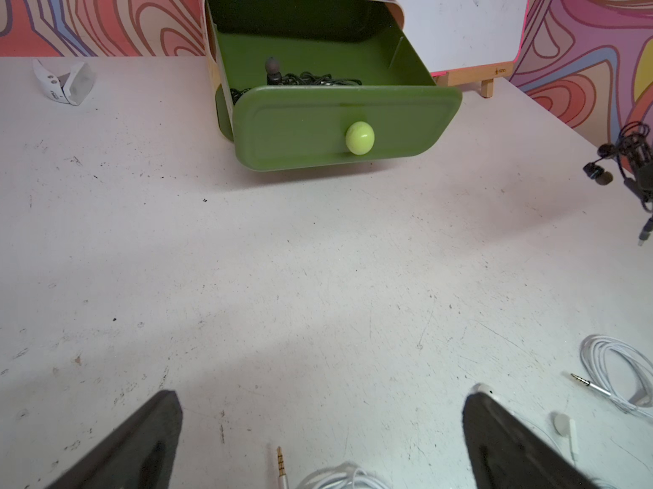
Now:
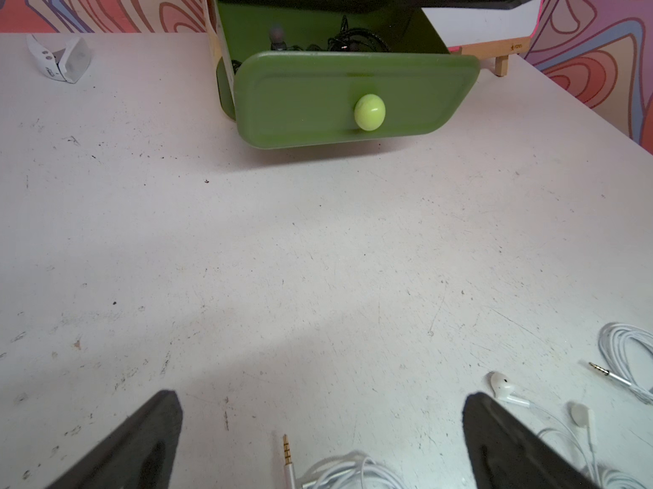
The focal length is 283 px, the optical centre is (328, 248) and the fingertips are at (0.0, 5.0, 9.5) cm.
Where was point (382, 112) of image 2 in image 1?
[371, 138]
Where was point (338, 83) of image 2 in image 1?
[330, 112]
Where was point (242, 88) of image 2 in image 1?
[240, 118]
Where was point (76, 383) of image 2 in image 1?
[76, 398]
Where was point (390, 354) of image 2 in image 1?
[381, 367]
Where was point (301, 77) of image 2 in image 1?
[296, 108]
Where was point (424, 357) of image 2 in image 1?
[414, 369]
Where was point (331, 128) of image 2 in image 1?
[324, 152]
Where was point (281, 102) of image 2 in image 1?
[277, 130]
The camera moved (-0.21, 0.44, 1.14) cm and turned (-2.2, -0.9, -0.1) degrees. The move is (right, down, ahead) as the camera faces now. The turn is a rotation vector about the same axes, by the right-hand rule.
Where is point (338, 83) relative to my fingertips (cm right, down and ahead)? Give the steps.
Match in image 1: (330, 112)
Lens distortion: small
Corrected for the turn = (330, 112) rotated by (2.2, 0.9, 0.1) degrees = (335, 98)
Shift in y = 98 − 83 = 15 px
Pixels from centre = 98 − 248 = -150 px
Depth = (focal length × move down − pixels from centre × move ahead) / shift = (283 × 0.44 − (-150) × 1.14) / 15 = (124.52 − (-171)) / 15 = 295.52 / 15 = 19.7 cm
Right of the camera ≈ 0.7 cm
Down from the camera ≈ -10.8 cm
From the fingertips = (right, down, depth) − fingertips = (0.7, -10.8, 19.7) − (0.0, 5.0, 9.5) = (0.7, -15.8, 10.2) cm
Between the fingers? no
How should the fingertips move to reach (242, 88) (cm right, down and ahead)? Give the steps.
Match in image 1: (240, 118)
Lens distortion: small
Corrected for the turn = (240, 118) rotated by (2.2, 0.9, 0.1) degrees = (244, 105)
Shift in y = 105 − 88 = 17 px
Pixels from centre = 105 − 248 = -143 px
Depth = (focal length × move down − pixels from centre × move ahead) / shift = (283 × 0.44 − (-143) × 1.14) / 17 = (124.52 − (-163.02)) / 17 = 287.54 / 17 = 16.9 cm
Right of the camera ≈ -5.1 cm
Down from the camera ≈ -8.9 cm
From the fingertips = (right, down, depth) − fingertips = (-5.1, -8.9, 16.9) − (0.0, 5.0, 9.5) = (-5.1, -13.9, 7.4) cm
Between the fingers? no
